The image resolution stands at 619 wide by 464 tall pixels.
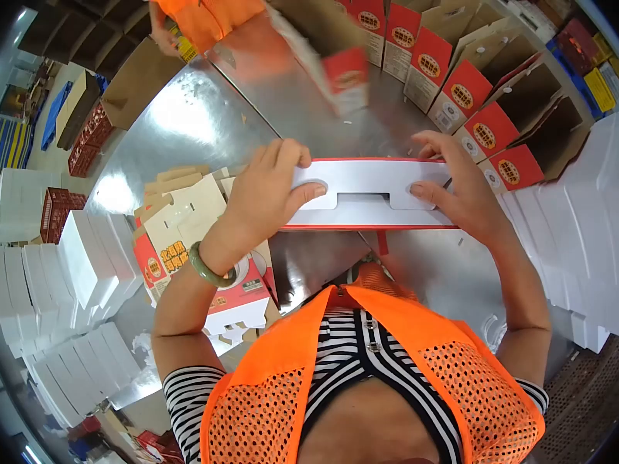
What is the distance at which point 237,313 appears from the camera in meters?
0.536

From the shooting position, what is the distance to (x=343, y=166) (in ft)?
0.946

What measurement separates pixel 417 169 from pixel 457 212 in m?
0.075

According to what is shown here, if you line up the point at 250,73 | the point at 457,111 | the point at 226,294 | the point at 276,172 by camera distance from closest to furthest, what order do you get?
the point at 276,172 < the point at 457,111 < the point at 226,294 < the point at 250,73

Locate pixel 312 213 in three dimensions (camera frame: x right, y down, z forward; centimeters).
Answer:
(0.3, -2.4, 29.9)

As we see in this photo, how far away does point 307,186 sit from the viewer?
281 mm

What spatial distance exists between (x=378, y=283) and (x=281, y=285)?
247 millimetres

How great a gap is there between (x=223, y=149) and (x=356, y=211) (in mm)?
516

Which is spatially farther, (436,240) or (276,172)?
(436,240)

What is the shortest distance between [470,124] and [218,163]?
0.663m

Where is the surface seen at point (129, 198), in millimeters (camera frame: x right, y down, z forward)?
(-1536, -279, 1582)

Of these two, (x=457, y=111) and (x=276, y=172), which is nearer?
(x=276, y=172)

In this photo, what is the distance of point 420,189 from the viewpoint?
10.45 inches

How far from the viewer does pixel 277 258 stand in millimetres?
611

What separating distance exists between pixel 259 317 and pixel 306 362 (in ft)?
1.137

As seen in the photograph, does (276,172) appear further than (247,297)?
No

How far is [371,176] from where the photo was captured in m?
0.284

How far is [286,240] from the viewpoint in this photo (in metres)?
0.603

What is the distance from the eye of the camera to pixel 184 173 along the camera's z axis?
53.3 cm

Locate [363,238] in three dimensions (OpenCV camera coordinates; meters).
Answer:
(0.133, 0.015, 0.576)

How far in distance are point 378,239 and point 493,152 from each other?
34.5cm

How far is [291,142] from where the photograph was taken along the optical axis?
0.832 ft

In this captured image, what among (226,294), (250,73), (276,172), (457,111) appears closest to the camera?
(276,172)
